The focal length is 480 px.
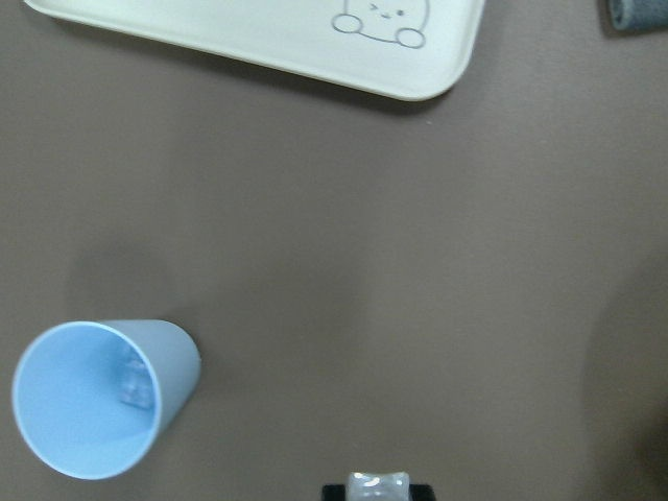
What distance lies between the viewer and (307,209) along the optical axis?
31.2 centimetres

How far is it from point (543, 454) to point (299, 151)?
0.243 m

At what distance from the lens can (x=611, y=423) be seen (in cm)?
29.4

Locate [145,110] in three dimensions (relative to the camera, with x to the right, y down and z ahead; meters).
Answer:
(-0.127, -0.093, 0.322)

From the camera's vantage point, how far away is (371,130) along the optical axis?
0.308 meters

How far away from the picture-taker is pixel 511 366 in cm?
29.9

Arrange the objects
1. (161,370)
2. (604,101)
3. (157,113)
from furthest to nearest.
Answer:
1. (157,113)
2. (604,101)
3. (161,370)

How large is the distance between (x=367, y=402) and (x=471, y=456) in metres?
0.072

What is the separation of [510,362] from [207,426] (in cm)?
19.9

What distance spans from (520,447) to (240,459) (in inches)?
6.98

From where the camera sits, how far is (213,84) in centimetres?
31.8

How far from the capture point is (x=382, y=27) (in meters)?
0.306

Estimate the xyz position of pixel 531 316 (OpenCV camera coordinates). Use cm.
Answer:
(12.2, 4.2, 29.9)

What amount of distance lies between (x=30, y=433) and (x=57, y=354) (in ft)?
0.133

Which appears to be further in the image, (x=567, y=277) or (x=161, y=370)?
(x=567, y=277)

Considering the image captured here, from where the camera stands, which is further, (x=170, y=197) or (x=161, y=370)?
(x=170, y=197)

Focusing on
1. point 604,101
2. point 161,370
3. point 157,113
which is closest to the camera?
point 161,370

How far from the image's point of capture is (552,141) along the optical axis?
29.8 cm

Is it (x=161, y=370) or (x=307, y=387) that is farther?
(x=307, y=387)

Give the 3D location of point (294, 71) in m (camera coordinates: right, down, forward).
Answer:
(-0.025, -0.112, 0.305)

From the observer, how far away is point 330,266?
12.21 inches

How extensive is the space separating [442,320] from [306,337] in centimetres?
8.7

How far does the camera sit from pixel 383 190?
307 millimetres
